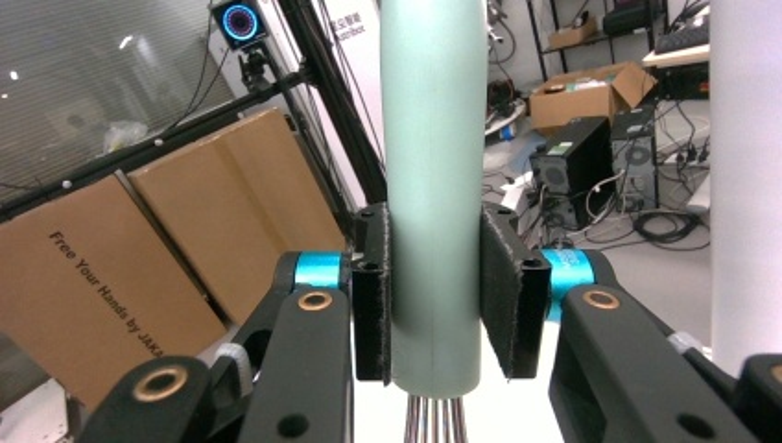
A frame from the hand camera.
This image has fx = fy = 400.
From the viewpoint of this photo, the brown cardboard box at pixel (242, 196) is 1962 mm away.
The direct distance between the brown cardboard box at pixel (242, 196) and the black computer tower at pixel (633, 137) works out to 1717 mm.
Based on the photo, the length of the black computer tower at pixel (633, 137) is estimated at 414 mm.
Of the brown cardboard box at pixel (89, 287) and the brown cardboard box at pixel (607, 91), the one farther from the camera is the brown cardboard box at pixel (607, 91).
